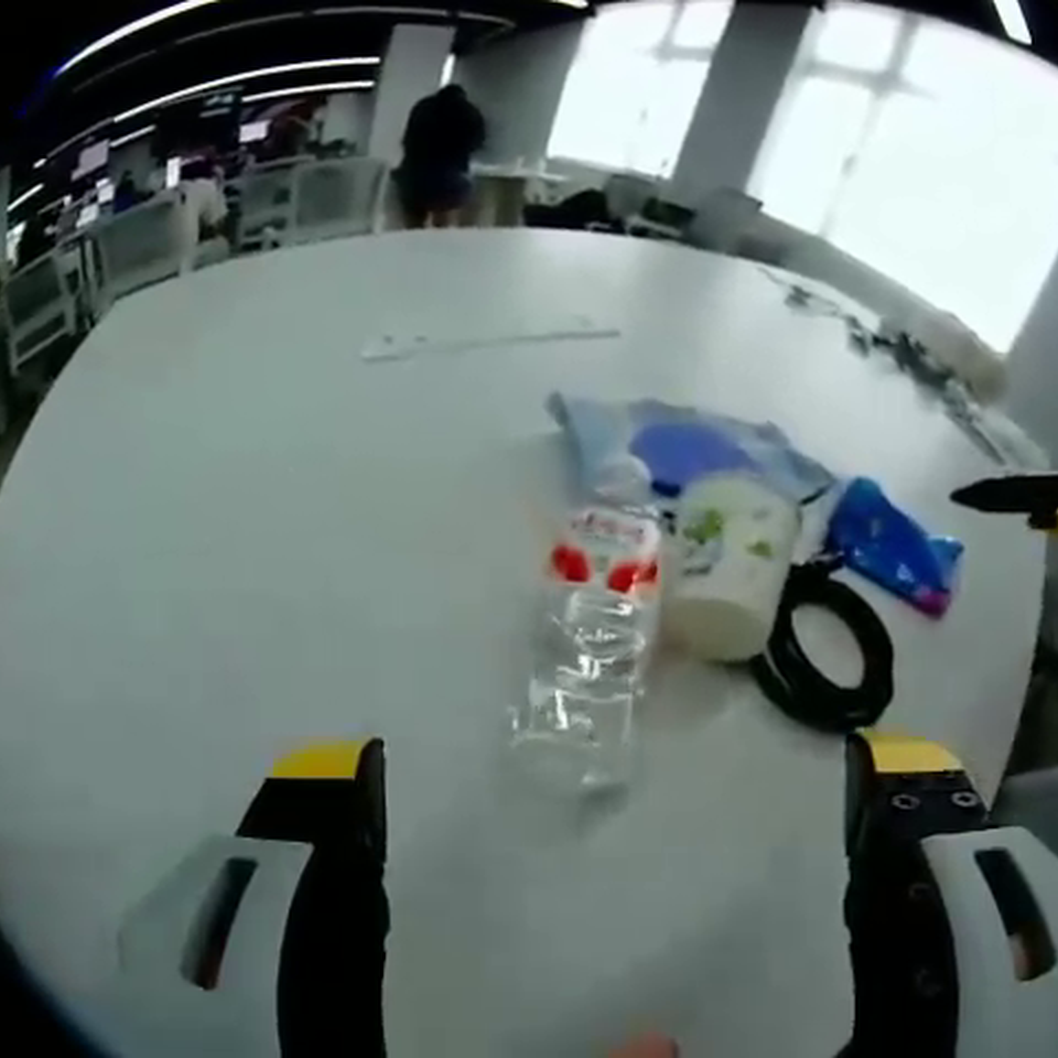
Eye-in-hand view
Q1. What does the white container at pixel (739, 527) measure lengthwise?
A1. 99 millimetres.

Q2. How far is the white container at pixel (739, 527) located from the small blue packet at pixel (880, 541)?
A2. 198 millimetres.

Q3. I'd like to know the width of the white container at pixel (739, 527).
A3. 54 millimetres.

